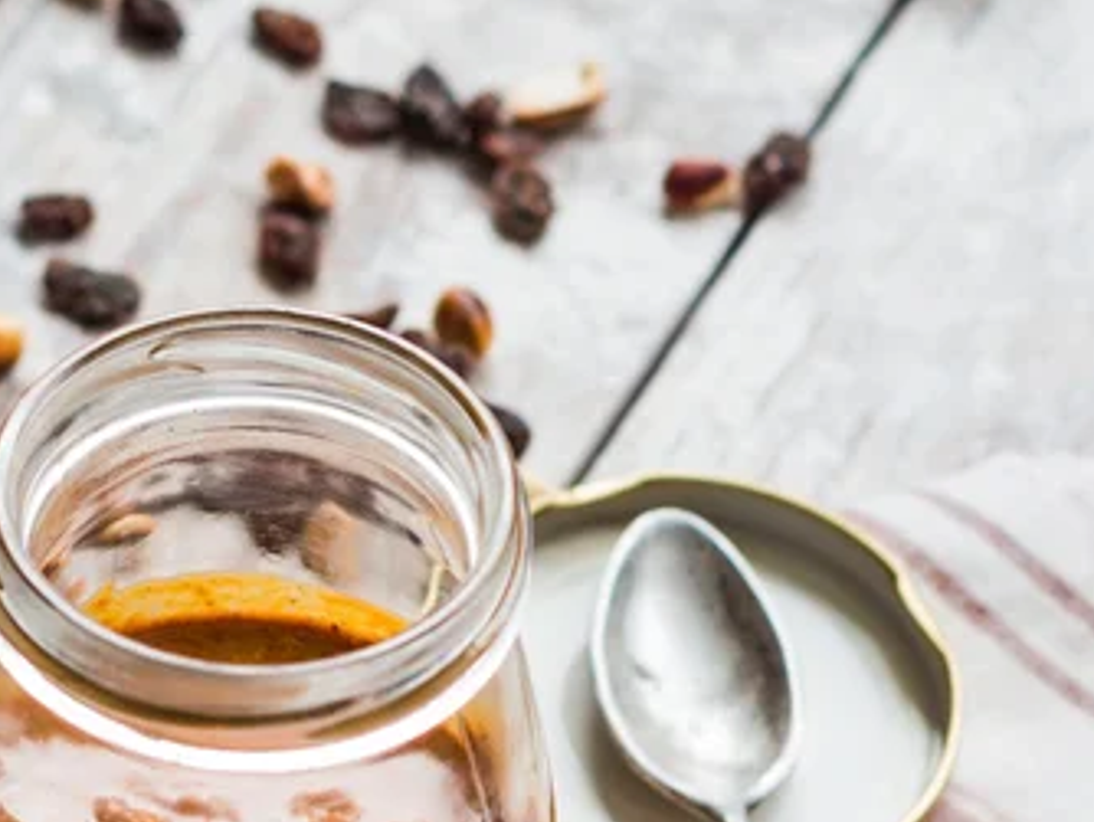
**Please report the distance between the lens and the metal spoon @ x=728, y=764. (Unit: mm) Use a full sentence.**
The metal spoon @ x=728, y=764 is at a depth of 456 mm.

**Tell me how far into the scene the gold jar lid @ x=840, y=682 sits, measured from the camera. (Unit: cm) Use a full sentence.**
In camera coordinates, the gold jar lid @ x=840, y=682 has a depth of 47.4 cm.

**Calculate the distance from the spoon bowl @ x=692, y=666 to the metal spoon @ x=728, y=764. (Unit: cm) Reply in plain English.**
Straight-line distance, the spoon bowl @ x=692, y=666 to the metal spoon @ x=728, y=764: 1.4 cm.

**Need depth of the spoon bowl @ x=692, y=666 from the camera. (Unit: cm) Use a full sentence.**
The spoon bowl @ x=692, y=666 has a depth from the camera of 46.6 cm.

